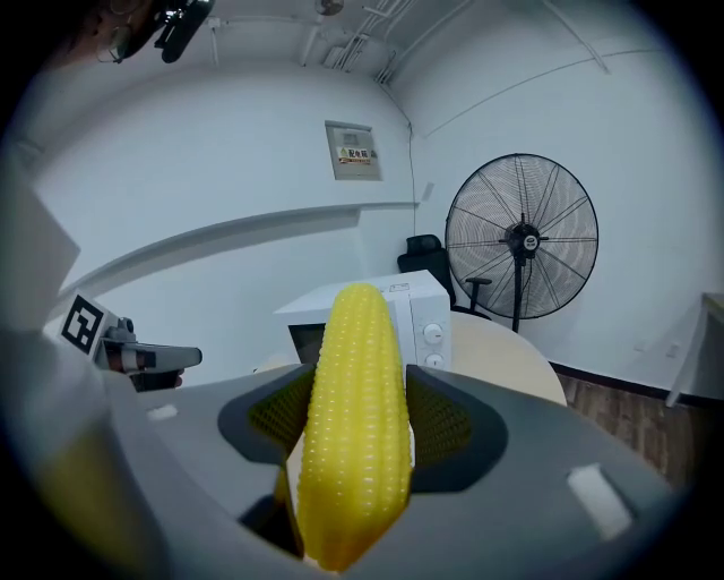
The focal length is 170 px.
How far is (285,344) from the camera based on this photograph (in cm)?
43.9

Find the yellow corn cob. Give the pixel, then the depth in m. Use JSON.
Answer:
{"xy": [353, 418], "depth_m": 0.064}

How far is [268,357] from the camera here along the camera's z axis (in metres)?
1.17

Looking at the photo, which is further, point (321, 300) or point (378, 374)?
point (321, 300)

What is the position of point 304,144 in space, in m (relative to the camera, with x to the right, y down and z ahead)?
(-0.433, -1.030, 1.012)

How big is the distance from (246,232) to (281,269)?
14.27 inches

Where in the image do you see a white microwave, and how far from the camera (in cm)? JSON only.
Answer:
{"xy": [395, 312], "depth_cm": 34.5}

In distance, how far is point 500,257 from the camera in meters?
0.74

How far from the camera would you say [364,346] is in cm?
9.4

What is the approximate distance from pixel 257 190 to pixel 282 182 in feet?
0.57

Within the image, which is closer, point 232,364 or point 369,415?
point 369,415

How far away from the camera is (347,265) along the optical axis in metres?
1.42

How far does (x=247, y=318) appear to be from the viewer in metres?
1.09

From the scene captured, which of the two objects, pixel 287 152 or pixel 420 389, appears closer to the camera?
pixel 420 389

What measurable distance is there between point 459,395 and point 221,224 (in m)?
1.31

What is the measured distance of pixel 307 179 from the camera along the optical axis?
1.06m

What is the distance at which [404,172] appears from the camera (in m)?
1.44

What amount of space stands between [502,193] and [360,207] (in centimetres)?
100.7

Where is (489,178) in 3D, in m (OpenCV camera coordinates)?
(0.558, -0.474, 0.587)

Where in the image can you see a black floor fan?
[522, 237]
